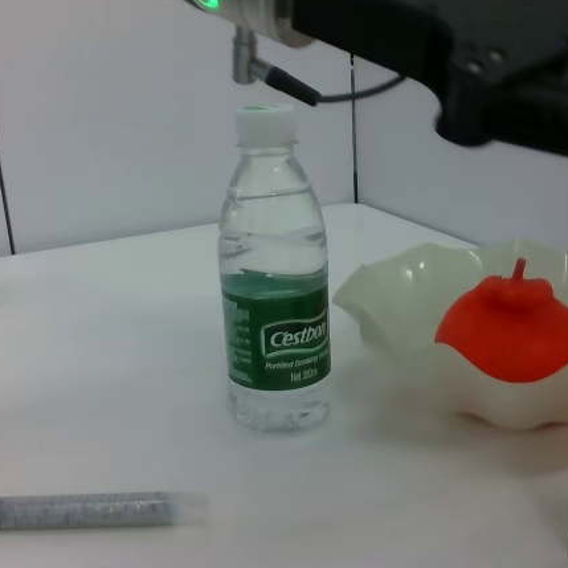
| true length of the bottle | 6.9 inches |
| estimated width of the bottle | 2.3 inches |
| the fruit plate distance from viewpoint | 21.6 inches |
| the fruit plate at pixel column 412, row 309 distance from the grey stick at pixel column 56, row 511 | 10.8 inches |
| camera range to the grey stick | 14.5 inches |
